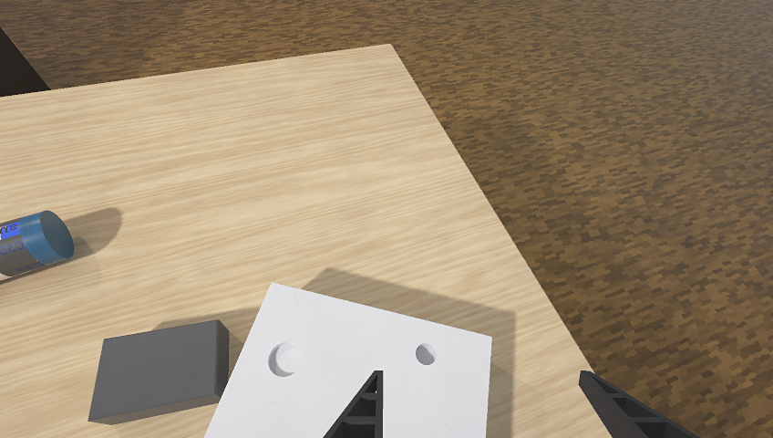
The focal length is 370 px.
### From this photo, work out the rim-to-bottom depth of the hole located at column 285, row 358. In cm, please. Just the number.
0.5

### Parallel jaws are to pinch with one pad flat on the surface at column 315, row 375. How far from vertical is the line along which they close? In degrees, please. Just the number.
0

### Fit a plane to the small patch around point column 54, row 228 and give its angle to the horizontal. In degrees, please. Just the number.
90

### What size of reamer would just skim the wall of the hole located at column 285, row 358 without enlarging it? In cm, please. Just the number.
2.4

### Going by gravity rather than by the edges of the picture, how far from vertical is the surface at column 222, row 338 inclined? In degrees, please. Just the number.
0

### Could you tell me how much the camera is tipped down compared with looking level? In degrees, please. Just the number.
56

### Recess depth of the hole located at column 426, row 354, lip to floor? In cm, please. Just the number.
1.3

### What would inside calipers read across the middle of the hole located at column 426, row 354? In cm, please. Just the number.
1.6

